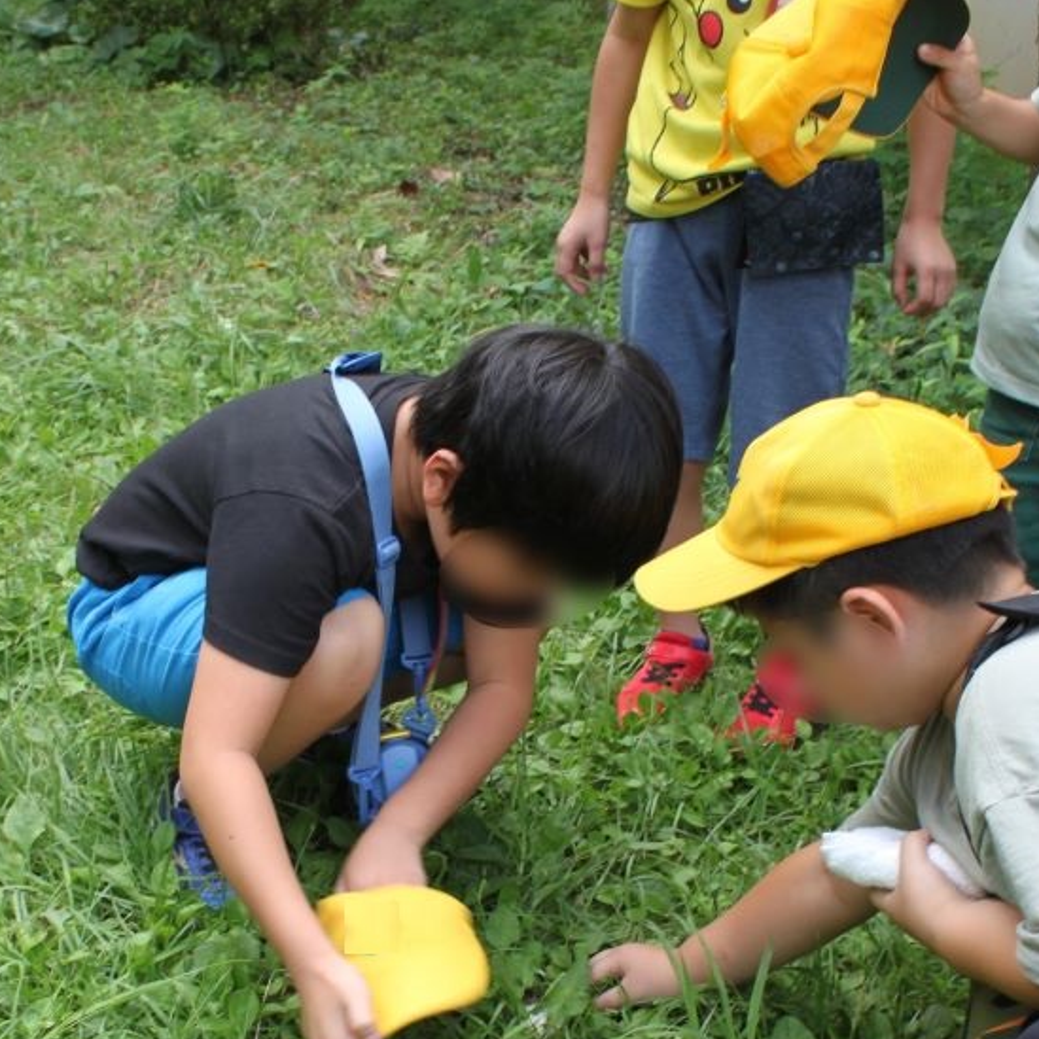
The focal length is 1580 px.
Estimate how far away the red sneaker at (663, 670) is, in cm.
264.3
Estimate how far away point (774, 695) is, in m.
2.480
